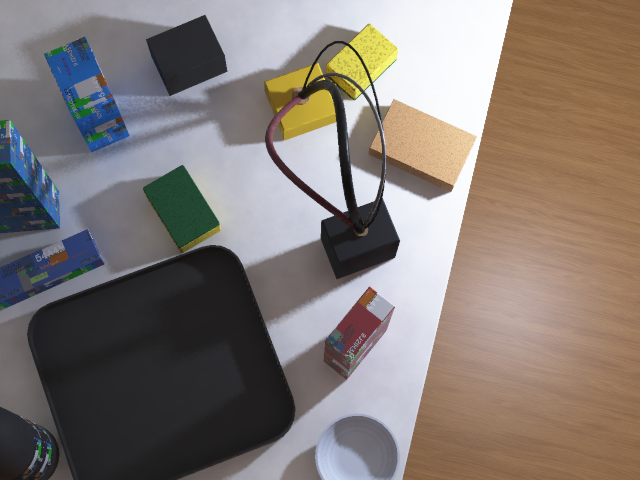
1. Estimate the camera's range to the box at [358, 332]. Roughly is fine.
151 cm
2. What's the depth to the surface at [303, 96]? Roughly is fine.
171 cm
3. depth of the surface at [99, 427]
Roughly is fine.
164 cm
